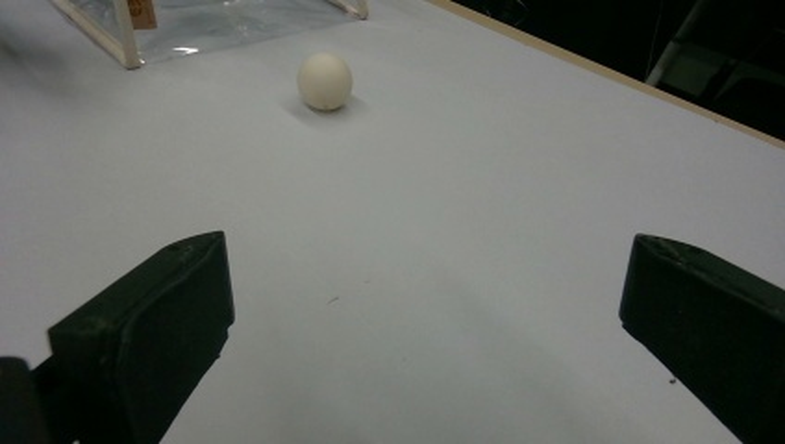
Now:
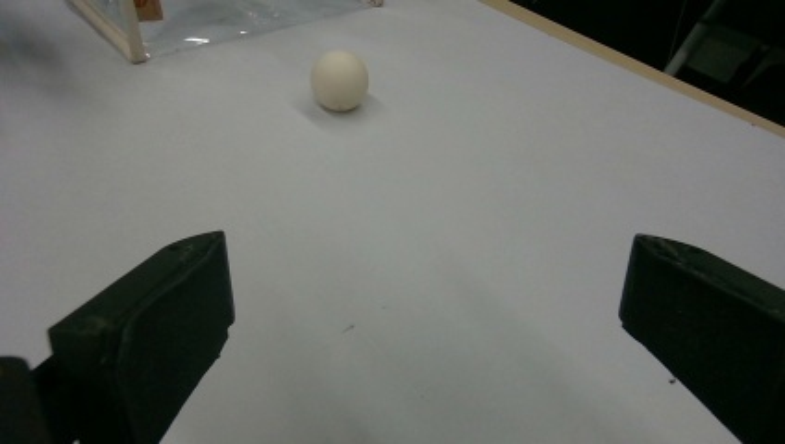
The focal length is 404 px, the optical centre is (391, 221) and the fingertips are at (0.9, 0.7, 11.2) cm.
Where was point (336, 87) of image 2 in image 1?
[321, 87]
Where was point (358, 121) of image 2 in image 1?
[344, 121]
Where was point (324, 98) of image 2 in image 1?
[311, 99]
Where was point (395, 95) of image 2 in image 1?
[380, 97]
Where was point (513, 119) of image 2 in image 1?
[495, 120]
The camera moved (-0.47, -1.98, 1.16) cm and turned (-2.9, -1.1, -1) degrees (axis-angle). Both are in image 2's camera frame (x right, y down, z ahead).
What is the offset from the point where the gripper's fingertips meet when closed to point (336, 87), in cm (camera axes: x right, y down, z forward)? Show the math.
Same point in image 1: (321, 87)
Lens distortion: small
Corrected for the turn = (321, 87) rotated by (2.9, 1.1, 1) degrees = (330, 63)
Shift in y = 63 - 87 = -24 px
Pixels from centre = 63 - 221 = -158 px
Depth = (focal length · move down - pixels from centre · move ahead) / shift = (404 · (-1.98) - (-158) · 1.16) / (-24) = (-799.92 - (-183.28)) / (-24) = -616.64 / (-24) = 25.7 cm
Right of the camera = (x - centre x) · depth / focal length = (336 - 391) · 25.7 / 404 = -3.5 cm
Down from the camera = (y - centre y) · depth / focal length = (87 - 221) · 25.7 / 404 = -8.5 cm
From the fingertips = (right, down, depth) - fingertips = (-3.5, -8.5, 25.7) - (0.9, 0.7, 11.2) = (-4.4, -9.2, 14.5) cm
Between the fingers? no
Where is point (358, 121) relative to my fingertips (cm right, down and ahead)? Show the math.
Same point in image 1: (344, 121)
Lens distortion: small
Corrected for the turn = (344, 121) rotated by (2.9, 1.1, 1) degrees = (353, 98)
Shift in y = 98 - 121 = -23 px
Pixels from centre = 98 - 221 = -123 px
Depth = (focal length · move down - pixels from centre · move ahead) / shift = (404 · (-1.98) - (-123) · 1.16) / (-23) = (-799.92 - (-142.68)) / (-23) = -657.24 / (-23) = 28.6 cm
Right of the camera = (x - centre x) · depth / focal length = (358 - 391) · 28.6 / 404 = -2.3 cm
Down from the camera = (y - centre y) · depth / focal length = (121 - 221) · 28.6 / 404 = -7.1 cm
From the fingertips = (right, down, depth) - fingertips = (-2.3, -7.1, 28.6) - (0.9, 0.7, 11.2) = (-3.2, -7.8, 17.4) cm
Between the fingers? no
